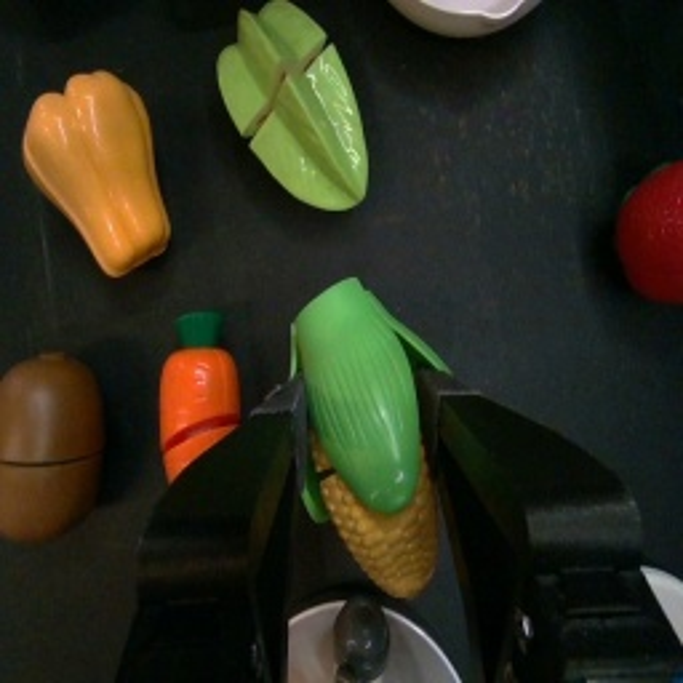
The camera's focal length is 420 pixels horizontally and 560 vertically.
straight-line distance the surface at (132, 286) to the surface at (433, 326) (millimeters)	158
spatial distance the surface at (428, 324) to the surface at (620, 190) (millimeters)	120
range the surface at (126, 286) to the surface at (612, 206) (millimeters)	262
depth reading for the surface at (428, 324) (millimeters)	219
